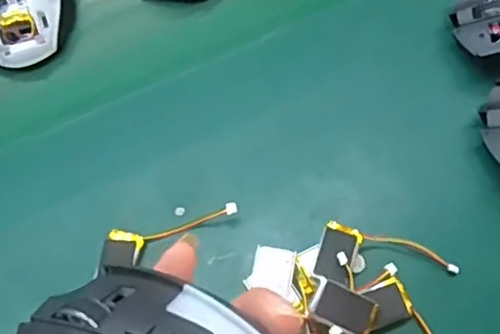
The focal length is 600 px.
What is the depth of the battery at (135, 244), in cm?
32.7
